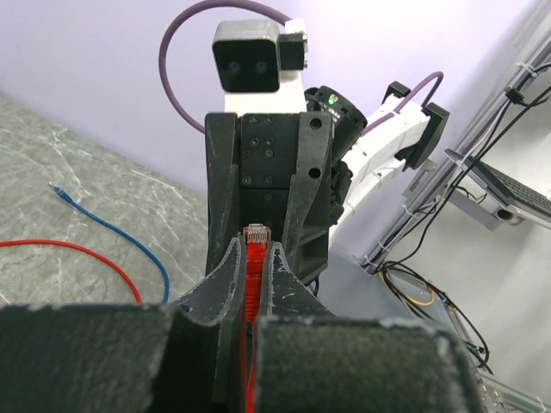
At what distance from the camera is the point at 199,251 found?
24.46 inches

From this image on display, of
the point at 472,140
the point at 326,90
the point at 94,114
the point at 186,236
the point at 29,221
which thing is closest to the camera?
the point at 326,90

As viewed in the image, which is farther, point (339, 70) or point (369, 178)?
point (339, 70)

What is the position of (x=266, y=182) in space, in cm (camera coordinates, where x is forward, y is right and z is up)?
(22.7, -0.5, 1.7)

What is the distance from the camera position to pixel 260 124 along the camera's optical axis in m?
0.223

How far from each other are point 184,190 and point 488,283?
91.2cm

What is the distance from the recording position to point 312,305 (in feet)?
0.263

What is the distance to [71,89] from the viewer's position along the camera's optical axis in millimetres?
751

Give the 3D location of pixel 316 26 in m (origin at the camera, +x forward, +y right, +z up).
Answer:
(0.668, 0.084, 0.364)

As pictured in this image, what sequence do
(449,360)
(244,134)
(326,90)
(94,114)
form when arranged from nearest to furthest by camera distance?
(449,360) → (244,134) → (326,90) → (94,114)

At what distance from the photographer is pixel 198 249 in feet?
2.060

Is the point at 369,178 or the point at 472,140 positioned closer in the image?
the point at 369,178

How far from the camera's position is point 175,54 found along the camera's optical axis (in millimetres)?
697

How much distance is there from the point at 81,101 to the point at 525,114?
1.002 m

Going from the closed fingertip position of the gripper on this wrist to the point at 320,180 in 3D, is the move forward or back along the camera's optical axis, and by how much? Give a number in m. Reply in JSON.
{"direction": "forward", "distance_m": 0.049}

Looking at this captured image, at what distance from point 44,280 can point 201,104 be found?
18.35 inches

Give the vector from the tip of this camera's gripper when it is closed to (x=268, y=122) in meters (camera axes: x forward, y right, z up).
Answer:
(0.072, 0.002, 0.074)

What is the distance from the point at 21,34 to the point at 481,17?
939mm

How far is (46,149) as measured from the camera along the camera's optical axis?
655mm

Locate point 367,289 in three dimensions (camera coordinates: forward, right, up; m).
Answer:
(0.787, 0.217, -0.189)

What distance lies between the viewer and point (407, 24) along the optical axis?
65.8cm

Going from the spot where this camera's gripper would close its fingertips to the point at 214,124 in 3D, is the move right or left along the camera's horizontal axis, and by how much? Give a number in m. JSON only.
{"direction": "left", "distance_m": 0.032}

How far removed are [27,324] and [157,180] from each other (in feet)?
2.497

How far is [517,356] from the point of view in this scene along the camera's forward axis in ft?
3.653

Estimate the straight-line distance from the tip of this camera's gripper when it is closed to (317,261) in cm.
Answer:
7.9

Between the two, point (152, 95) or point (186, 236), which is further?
point (152, 95)

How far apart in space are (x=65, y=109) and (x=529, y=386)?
1.674 meters
